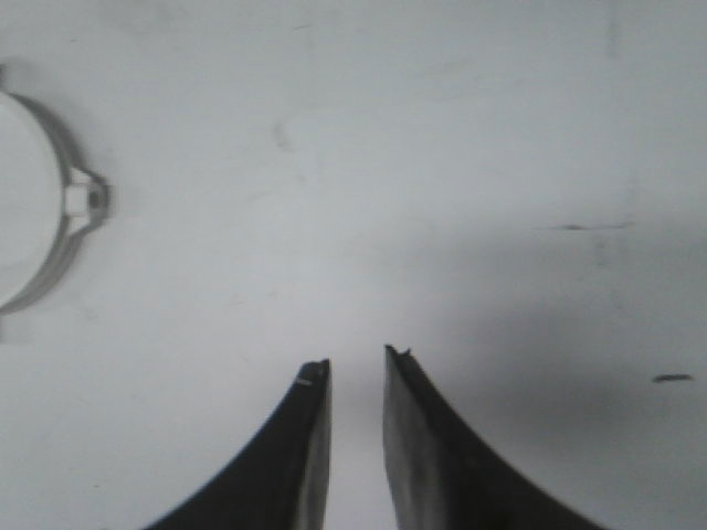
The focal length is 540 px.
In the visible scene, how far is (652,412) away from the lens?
0.251 metres

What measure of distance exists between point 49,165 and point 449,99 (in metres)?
0.202

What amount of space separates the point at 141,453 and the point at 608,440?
231 millimetres

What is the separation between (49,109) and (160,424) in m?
0.179

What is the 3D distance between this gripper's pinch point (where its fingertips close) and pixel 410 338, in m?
0.154

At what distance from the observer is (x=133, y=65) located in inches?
11.39

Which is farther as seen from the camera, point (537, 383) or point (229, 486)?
point (537, 383)

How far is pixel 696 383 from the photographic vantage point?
0.816ft

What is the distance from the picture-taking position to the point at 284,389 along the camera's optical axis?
27.7 cm

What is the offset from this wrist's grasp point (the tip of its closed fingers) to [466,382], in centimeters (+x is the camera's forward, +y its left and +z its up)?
(14.7, -5.3, -3.1)

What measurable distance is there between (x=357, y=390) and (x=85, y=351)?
0.147m

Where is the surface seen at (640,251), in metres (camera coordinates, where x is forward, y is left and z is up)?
(0.252, -0.133, 0.000)

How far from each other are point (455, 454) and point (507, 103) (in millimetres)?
218

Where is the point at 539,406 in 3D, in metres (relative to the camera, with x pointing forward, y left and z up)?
(0.259, -0.089, -0.073)

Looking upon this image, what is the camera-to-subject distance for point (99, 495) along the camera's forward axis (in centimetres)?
28.9

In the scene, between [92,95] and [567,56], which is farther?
[92,95]

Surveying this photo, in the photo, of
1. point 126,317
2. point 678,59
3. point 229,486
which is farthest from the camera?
point 126,317

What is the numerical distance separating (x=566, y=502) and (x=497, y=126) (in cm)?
18.0

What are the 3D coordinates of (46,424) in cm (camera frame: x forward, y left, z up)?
(29.4, 16.2, -9.2)

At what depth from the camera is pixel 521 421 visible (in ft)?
0.852

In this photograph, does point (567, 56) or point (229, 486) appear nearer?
point (229, 486)

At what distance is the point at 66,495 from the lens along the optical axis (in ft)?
0.957

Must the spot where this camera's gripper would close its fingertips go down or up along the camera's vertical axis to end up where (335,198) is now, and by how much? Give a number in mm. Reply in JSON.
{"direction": "up", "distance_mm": 59}

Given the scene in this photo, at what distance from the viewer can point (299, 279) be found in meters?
0.276

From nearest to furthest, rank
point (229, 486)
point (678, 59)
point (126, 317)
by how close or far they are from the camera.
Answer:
point (229, 486) → point (678, 59) → point (126, 317)

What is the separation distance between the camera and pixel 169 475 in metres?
0.284

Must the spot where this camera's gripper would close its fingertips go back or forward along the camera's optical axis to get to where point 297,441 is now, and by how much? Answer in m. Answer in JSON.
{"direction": "back", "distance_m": 0.035}
